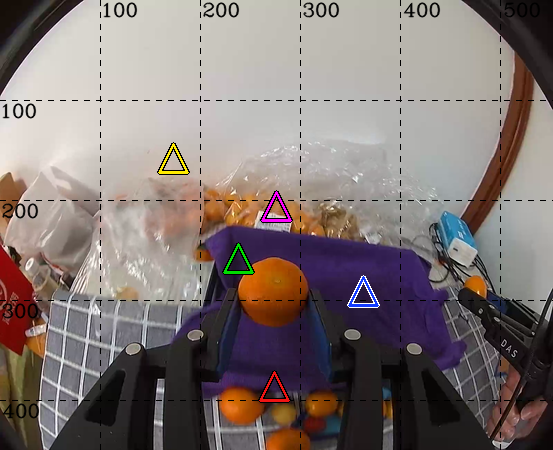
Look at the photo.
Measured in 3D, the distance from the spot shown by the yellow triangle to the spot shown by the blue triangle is 402 millimeters.
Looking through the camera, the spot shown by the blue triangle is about 292 millimeters away.
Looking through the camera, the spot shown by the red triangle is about 162 millimeters away.
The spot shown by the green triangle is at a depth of 297 millimeters.
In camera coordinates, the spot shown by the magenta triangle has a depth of 353 millimeters.
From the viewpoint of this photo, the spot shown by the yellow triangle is 350 millimeters away.
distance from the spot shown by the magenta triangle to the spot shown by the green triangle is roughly 114 millimeters
